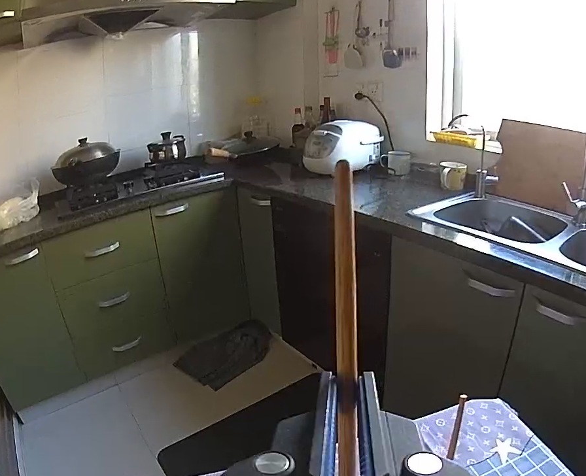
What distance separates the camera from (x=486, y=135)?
54.12 inches

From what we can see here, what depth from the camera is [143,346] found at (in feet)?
5.582

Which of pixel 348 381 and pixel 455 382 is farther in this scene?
pixel 455 382

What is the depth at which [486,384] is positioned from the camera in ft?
2.979

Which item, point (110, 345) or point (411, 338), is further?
point (110, 345)

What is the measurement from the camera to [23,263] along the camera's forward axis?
1291 mm

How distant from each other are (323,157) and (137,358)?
47.35 inches

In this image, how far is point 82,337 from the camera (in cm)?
150.6

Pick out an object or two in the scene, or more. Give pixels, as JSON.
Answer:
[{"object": "chopstick", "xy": [344, 316]}]

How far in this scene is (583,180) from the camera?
971 millimetres

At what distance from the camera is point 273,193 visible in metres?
1.515

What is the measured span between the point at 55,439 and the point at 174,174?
1276mm

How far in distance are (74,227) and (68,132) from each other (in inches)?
25.41

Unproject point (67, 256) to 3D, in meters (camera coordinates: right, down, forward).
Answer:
(-0.884, 0.046, 1.398)

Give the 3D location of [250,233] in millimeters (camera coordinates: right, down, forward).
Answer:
(-185, -23, 1763)

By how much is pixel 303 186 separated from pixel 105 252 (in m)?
0.822

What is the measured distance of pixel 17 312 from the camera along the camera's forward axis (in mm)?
1306

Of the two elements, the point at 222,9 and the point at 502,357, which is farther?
the point at 222,9
